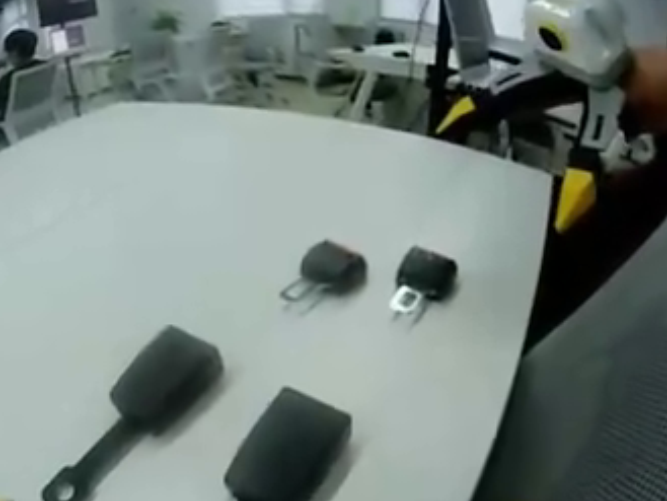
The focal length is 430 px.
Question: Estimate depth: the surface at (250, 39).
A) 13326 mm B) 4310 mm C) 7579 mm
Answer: B)

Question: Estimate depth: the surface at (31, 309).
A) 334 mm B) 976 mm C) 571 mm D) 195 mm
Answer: A)

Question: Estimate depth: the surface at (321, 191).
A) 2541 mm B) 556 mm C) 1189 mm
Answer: B)

